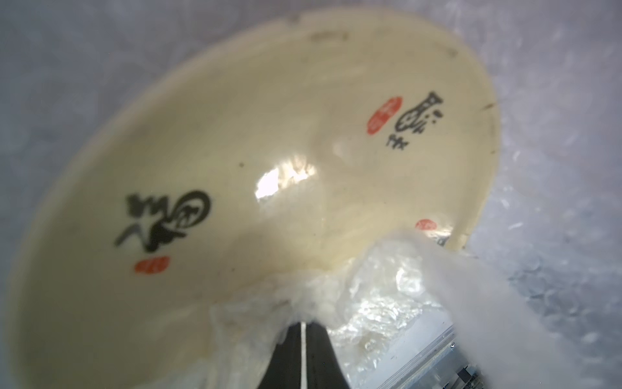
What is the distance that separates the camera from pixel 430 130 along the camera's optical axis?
7.8 centimetres

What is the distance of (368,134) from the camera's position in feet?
0.225

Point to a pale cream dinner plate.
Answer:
[253, 168]

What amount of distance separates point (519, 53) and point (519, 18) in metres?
0.013

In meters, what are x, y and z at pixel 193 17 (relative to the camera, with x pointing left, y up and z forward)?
(0.022, 0.031, 0.041)

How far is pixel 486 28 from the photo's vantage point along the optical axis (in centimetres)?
7.0

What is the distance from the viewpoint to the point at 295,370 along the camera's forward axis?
0.062 meters

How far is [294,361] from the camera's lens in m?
0.065

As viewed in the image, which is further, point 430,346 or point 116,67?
point 430,346

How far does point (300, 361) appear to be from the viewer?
2.55 inches

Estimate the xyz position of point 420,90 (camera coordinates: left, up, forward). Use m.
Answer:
(-0.036, 0.030, 0.069)

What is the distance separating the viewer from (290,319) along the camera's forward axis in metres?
0.083

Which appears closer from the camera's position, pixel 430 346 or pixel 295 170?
pixel 295 170

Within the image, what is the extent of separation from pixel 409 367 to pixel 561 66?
0.319 meters

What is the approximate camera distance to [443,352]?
340 mm

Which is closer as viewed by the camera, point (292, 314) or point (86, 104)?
point (86, 104)

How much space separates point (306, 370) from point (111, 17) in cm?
9.6
